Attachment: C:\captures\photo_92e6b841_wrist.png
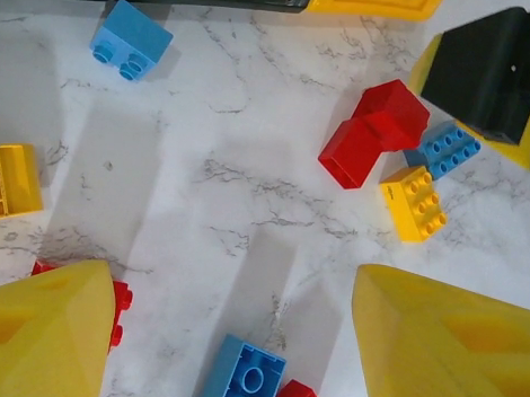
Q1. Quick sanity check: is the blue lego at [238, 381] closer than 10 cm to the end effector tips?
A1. No

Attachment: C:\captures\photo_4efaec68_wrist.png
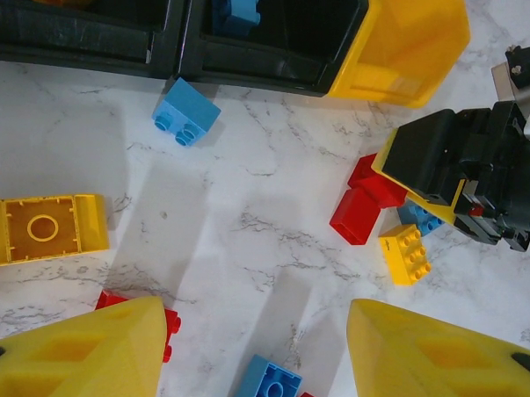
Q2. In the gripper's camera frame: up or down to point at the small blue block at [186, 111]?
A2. Up

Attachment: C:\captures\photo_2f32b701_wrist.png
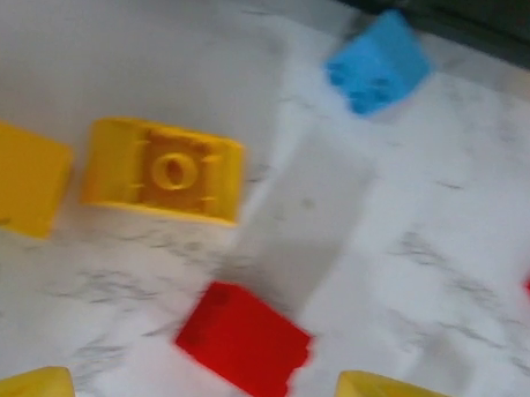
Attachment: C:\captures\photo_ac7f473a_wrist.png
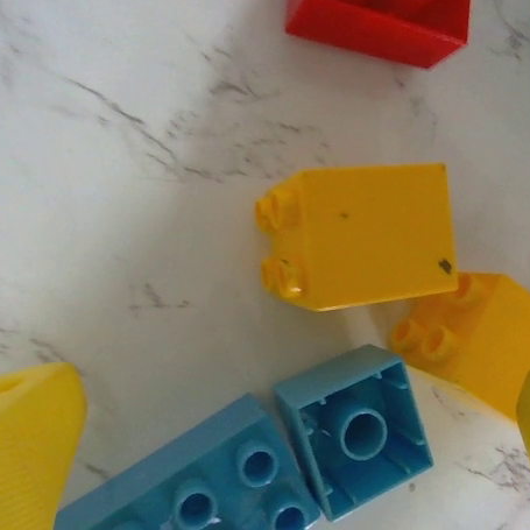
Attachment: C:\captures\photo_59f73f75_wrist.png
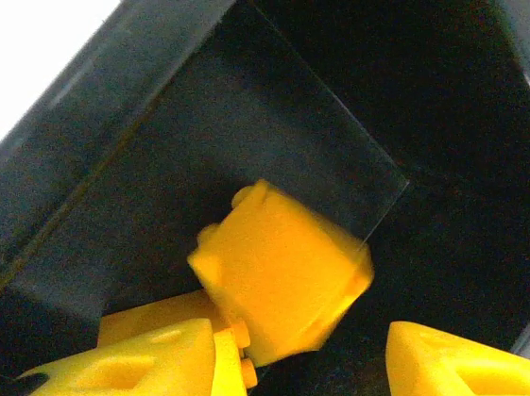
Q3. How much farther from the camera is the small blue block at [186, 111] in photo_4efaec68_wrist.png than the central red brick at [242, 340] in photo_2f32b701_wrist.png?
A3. 4 cm

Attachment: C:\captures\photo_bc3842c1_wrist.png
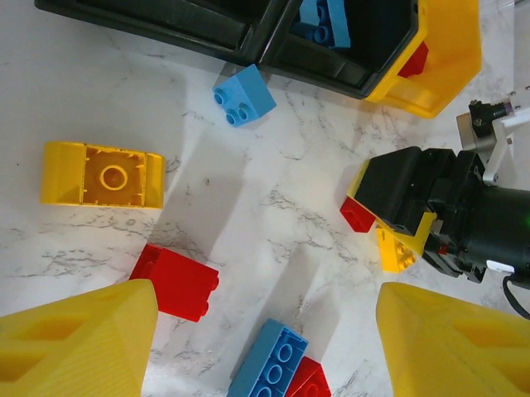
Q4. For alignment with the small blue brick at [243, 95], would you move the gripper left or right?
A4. Left

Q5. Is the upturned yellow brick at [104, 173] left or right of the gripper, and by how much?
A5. Left 9 cm

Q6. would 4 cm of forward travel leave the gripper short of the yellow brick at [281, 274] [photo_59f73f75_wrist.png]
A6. No

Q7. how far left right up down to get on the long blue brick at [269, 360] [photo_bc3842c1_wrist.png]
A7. Right 0 cm, down 14 cm

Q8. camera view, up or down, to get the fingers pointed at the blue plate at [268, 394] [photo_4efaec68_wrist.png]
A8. Down

